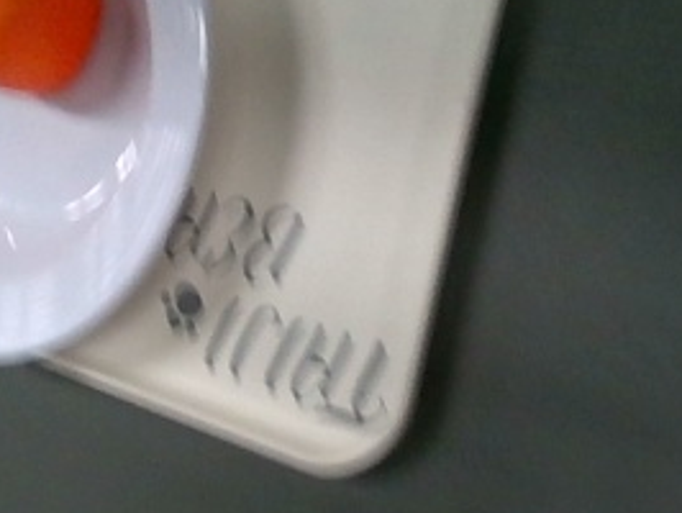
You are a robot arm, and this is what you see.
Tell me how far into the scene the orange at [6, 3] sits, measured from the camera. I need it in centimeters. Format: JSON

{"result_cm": 37.8}

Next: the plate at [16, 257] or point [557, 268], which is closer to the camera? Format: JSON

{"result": "point [557, 268]"}

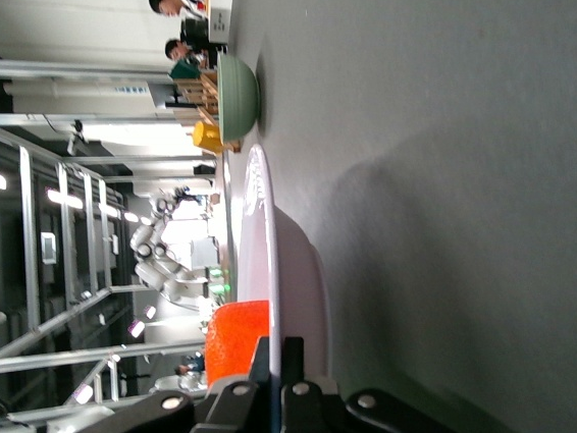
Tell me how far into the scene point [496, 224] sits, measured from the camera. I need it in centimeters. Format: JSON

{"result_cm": 11.1}

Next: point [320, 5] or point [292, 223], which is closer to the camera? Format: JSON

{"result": "point [292, 223]"}

